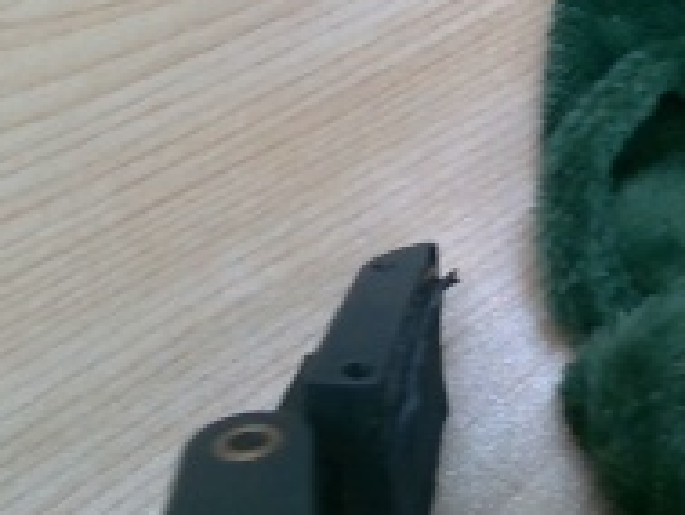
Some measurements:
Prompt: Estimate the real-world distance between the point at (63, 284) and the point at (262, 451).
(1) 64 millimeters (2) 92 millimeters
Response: (1)

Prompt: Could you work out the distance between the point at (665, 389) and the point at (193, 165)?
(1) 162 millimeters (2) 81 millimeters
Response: (2)

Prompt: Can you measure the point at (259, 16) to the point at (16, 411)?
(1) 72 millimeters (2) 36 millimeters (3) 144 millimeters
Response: (1)

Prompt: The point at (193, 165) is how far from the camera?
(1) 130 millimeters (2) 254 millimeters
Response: (1)

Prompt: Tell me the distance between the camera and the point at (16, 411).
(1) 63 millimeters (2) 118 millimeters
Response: (2)

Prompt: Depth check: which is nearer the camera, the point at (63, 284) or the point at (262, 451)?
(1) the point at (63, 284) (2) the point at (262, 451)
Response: (2)

